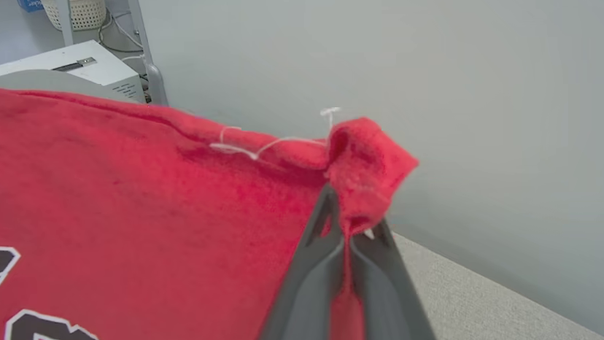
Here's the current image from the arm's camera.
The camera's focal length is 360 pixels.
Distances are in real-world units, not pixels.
Judging from the image, how far is the spot at pixel [362, 49] from the spot at pixel [211, 41]?

34.1 cm

How far off is the spot at pixel [211, 41] from whoever took this picture?

71.5 cm

Of the spot at pixel [559, 255] and the spot at pixel [591, 88], which is a longer way from the camera?

the spot at pixel [559, 255]

If I'm looking through this camera, how far away is the spot at pixel [362, 49]?

52.0 cm

What's the camera depth reading for the spot at pixel [459, 139]?

50.9 cm

